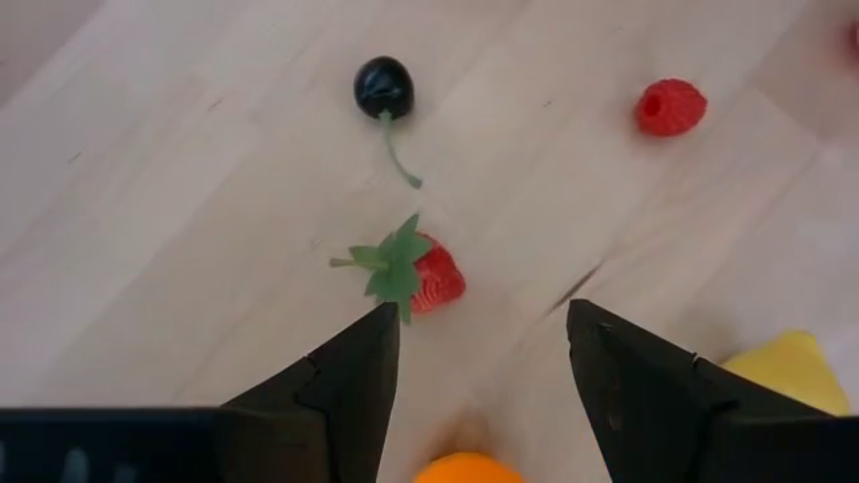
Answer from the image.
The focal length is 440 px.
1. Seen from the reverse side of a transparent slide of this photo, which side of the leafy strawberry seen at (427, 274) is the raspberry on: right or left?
left
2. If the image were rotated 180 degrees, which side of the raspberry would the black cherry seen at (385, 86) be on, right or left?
right
